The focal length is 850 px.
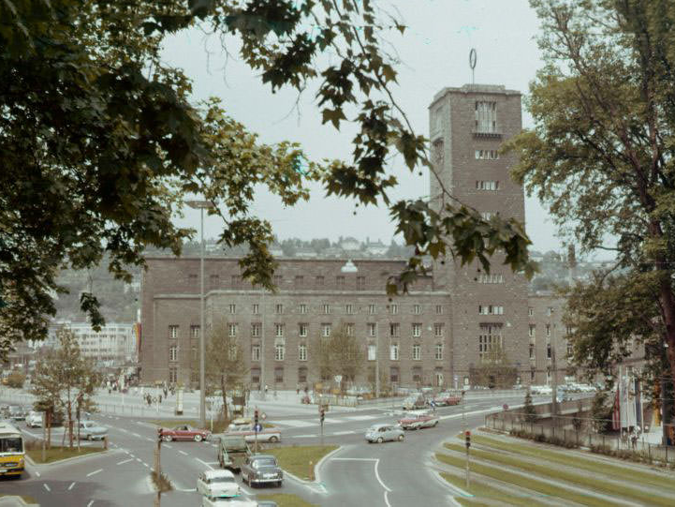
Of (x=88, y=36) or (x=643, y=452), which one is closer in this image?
(x=88, y=36)

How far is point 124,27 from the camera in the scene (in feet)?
42.5

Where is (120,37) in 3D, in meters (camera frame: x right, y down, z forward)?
(-3.86, -3.84, 15.05)

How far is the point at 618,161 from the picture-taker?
152 feet

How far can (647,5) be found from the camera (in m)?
42.4

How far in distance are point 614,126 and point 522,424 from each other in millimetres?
26895

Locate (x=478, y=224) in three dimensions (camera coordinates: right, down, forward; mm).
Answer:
(1262, -259, 7554)

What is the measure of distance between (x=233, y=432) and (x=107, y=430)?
13.9 metres

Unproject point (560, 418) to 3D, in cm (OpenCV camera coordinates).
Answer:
(1731, 1280, 6568)

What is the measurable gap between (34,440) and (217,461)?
18.7 meters

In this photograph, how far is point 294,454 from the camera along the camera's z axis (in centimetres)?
5189

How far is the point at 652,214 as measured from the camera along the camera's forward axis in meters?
41.5

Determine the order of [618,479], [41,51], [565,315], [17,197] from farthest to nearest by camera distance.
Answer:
[565,315]
[618,479]
[17,197]
[41,51]

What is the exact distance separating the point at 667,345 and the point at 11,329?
3645 cm

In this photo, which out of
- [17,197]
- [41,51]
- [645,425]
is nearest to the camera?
[41,51]

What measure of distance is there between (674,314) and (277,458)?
78.8ft

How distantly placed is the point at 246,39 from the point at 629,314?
39887mm

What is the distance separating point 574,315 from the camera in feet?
170

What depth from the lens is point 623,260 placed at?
46939 mm

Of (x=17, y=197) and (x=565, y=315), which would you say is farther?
(x=565, y=315)

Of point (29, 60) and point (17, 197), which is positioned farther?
point (17, 197)

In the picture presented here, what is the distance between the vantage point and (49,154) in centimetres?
1391

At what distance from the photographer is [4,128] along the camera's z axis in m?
13.2
